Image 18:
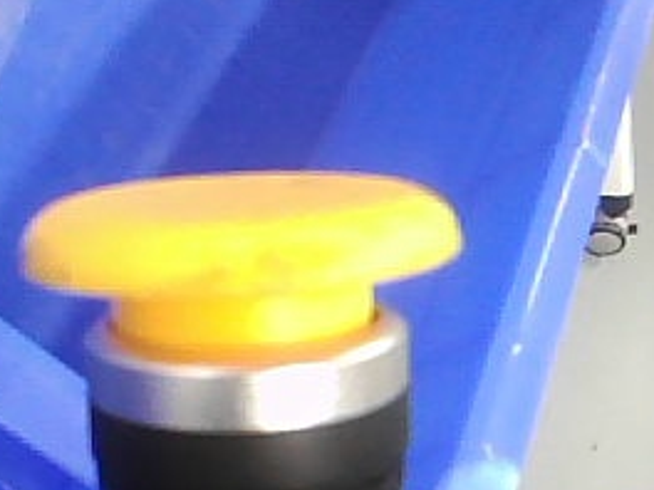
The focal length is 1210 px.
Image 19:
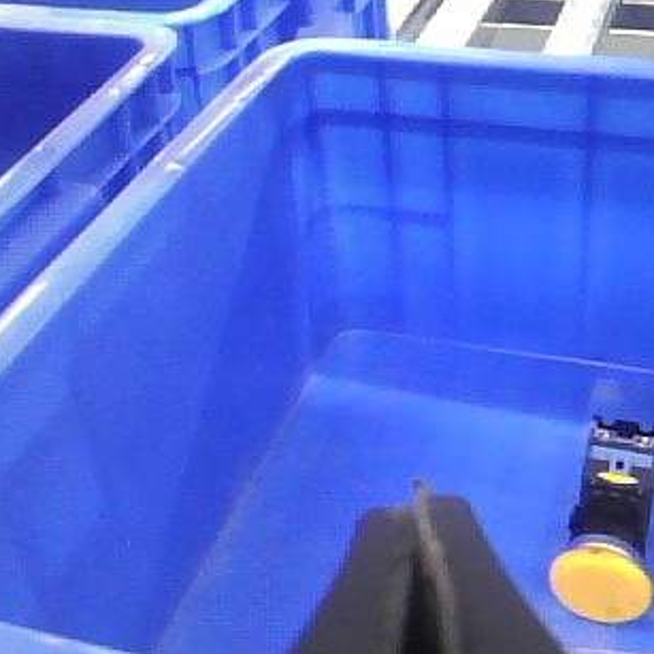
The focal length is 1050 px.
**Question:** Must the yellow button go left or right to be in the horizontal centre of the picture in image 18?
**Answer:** Right

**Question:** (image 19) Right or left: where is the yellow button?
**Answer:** Right

